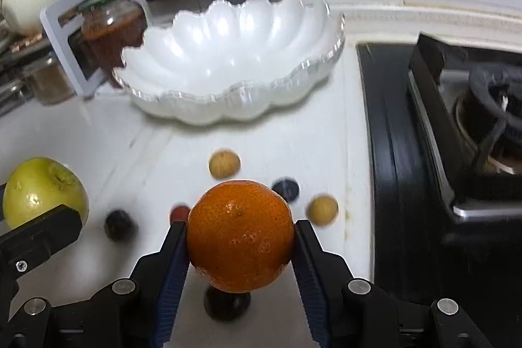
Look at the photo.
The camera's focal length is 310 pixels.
Moving the white scalloped bowl at (x=228, y=61) over to the green fruit at (x=39, y=185) requires a horizontal shift in the frame to the left.
Compared with the green fruit at (x=39, y=185), the orange at (x=239, y=235) sits to the right in the photo.
The way the orange at (x=239, y=235) must go, vertically in the frame, to land at the white scalloped bowl at (x=228, y=61) is up.
In image terms, the vertical direction the green fruit at (x=39, y=185) must move to reach the white scalloped bowl at (x=228, y=61) is up.
Pushing the white scalloped bowl at (x=228, y=61) to the green fruit at (x=39, y=185) moves it, in depth from the camera, closer
Against the orange at (x=239, y=235), in depth from the camera, the white scalloped bowl at (x=228, y=61) is farther.
